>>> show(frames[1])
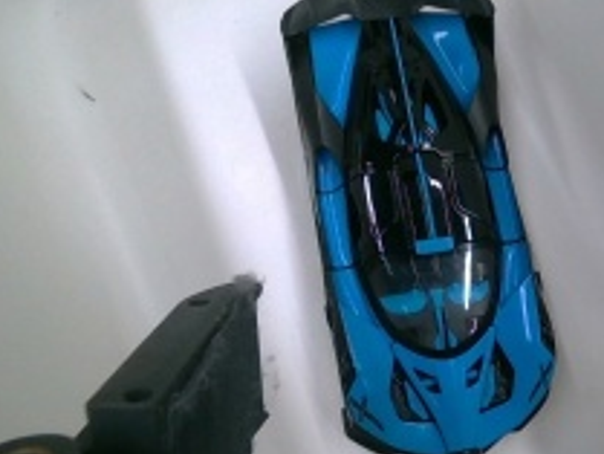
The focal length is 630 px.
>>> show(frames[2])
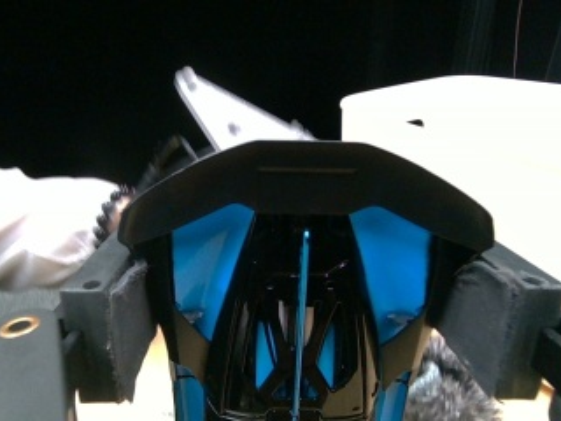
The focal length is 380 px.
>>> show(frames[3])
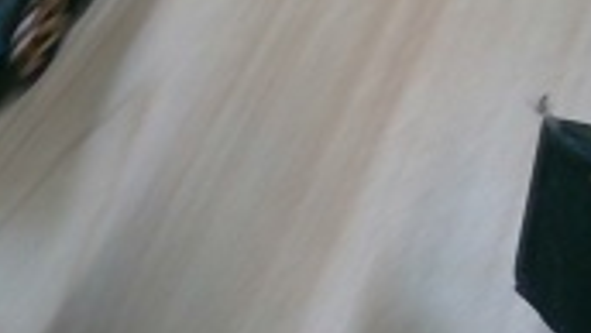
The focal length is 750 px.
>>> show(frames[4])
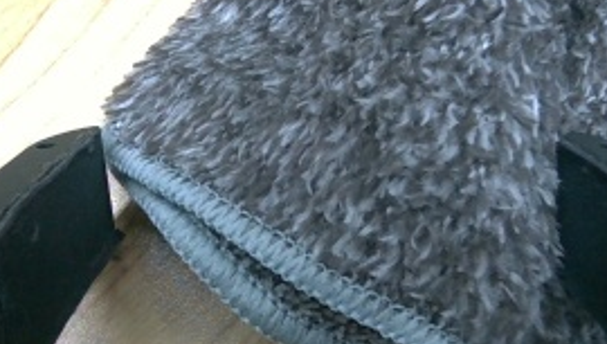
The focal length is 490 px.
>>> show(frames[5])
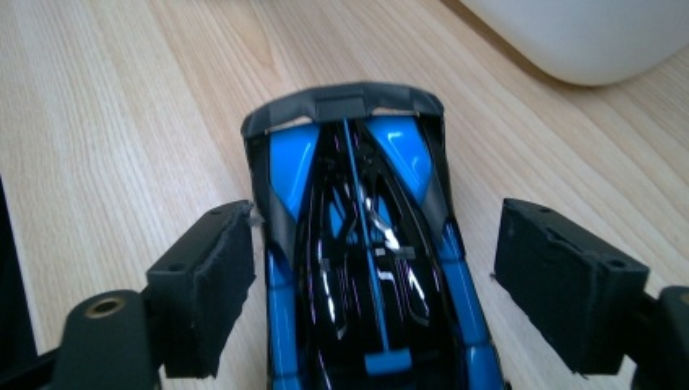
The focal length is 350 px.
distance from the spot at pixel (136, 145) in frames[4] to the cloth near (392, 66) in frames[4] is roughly 54 mm
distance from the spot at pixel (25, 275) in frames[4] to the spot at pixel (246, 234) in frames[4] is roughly 41 mm
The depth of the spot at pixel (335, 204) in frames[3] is 129 mm.
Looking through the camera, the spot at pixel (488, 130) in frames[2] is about 416 mm away.
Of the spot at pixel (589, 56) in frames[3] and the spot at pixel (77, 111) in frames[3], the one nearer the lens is the spot at pixel (77, 111) in frames[3].
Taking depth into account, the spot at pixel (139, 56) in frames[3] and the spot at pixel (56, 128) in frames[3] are 21 mm apart.
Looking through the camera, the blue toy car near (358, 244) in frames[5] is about 105 mm away.
